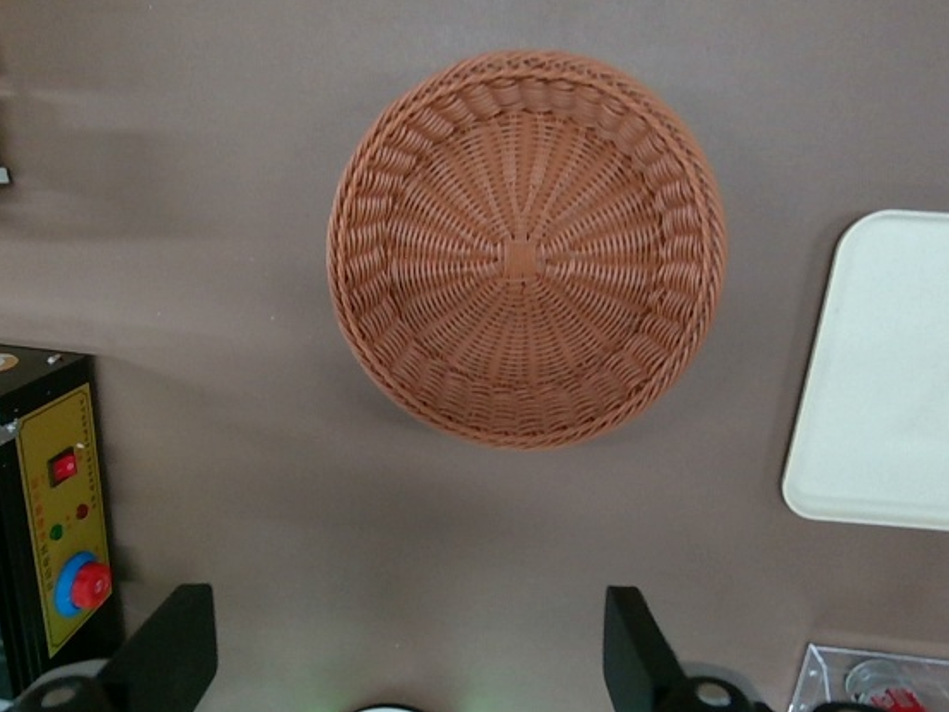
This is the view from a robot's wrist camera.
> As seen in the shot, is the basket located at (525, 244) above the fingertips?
yes
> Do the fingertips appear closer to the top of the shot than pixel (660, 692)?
yes
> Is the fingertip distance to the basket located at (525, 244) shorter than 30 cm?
no
